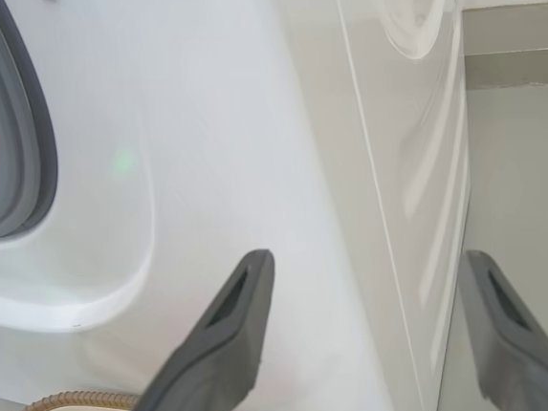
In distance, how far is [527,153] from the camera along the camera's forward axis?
0.653 m

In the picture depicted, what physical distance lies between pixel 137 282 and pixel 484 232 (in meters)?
0.449

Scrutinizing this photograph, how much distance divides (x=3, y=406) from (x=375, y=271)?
23.53 inches

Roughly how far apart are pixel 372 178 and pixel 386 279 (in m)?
0.063

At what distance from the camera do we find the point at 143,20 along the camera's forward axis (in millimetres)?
149

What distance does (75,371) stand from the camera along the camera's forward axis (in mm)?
422

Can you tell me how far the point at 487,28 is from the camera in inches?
34.04

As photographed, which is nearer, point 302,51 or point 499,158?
point 302,51

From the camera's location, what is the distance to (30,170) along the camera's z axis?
266mm

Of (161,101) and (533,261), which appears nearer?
(161,101)

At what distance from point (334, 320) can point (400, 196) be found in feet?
0.253

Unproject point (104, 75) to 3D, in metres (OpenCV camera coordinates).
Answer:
(-0.067, -0.052, 0.196)

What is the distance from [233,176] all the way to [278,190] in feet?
0.059

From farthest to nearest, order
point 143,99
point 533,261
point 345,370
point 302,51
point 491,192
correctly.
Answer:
point 491,192
point 533,261
point 345,370
point 143,99
point 302,51

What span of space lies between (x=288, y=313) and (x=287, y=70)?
0.441 feet

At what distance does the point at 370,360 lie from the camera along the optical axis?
9.53 inches

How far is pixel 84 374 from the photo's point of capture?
16.55 inches

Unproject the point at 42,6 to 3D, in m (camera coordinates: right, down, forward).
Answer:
(-0.086, -0.075, 0.185)

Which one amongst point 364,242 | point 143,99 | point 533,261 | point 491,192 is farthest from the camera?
point 491,192

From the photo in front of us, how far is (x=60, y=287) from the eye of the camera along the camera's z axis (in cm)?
36.0

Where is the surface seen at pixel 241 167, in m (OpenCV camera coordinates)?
(-0.012, -0.014, 0.178)

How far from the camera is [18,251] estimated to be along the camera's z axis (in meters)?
0.348

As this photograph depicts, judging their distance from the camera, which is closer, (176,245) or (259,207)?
(259,207)
